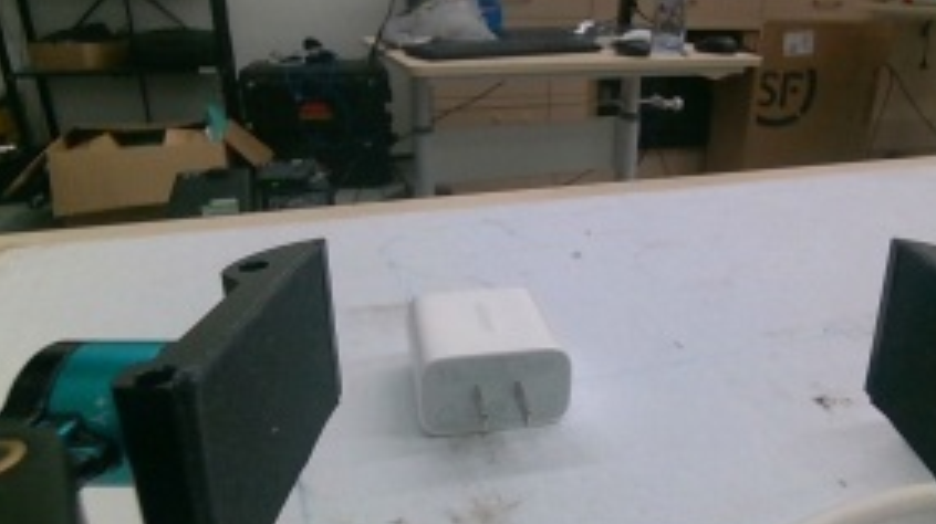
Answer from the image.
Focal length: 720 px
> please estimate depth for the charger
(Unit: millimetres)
214 mm
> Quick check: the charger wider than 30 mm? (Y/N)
Y
